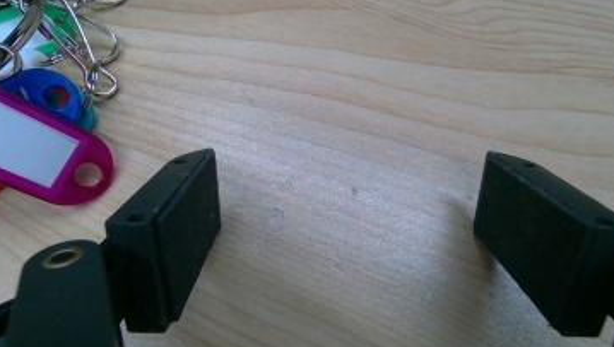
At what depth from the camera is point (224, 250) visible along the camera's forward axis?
103 millimetres

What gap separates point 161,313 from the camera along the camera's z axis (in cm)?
6.6

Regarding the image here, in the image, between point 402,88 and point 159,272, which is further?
point 402,88

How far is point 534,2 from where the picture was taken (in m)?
0.144

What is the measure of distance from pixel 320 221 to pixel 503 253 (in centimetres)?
4.7

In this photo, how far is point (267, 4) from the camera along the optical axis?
0.145m

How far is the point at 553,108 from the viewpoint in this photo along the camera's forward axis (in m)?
0.121

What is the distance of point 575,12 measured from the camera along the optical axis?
141mm

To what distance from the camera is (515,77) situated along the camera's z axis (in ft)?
0.418

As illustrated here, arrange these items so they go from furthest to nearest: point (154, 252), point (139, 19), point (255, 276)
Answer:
point (139, 19) → point (255, 276) → point (154, 252)

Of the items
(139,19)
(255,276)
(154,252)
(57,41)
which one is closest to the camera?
(154,252)

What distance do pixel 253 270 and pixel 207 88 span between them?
2.54 inches

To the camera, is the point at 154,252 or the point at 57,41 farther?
the point at 57,41

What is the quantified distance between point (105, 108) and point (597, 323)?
0.141 metres

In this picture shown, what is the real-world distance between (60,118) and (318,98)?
0.248 ft

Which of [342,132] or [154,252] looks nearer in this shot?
[154,252]

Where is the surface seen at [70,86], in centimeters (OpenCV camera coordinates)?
(-7.0, -2.6, 11.1)

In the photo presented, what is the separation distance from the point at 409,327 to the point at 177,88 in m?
0.103

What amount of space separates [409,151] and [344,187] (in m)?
0.024

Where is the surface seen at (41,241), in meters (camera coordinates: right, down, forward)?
(-0.073, 0.019, 0.104)

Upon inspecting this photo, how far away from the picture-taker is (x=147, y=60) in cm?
13.3

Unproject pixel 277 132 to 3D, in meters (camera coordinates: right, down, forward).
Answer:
(-0.009, -0.013, 0.119)

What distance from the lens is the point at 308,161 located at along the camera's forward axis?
0.114 m
